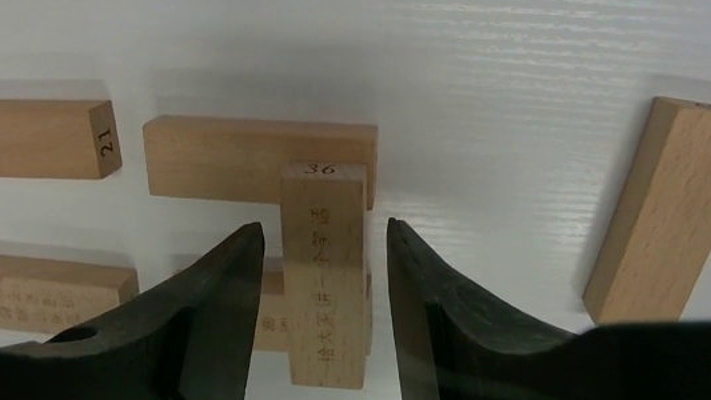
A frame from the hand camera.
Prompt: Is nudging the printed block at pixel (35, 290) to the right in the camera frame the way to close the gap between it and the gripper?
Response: yes

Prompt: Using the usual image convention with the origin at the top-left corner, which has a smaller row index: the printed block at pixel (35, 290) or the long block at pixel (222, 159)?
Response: the long block

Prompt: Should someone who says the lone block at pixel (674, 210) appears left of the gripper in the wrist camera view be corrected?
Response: yes

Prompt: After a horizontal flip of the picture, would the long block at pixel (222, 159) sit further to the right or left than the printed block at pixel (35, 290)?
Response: left

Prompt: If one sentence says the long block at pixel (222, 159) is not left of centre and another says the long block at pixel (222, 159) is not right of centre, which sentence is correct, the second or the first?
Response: the second

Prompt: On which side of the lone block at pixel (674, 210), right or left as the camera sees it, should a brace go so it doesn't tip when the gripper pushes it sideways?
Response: right

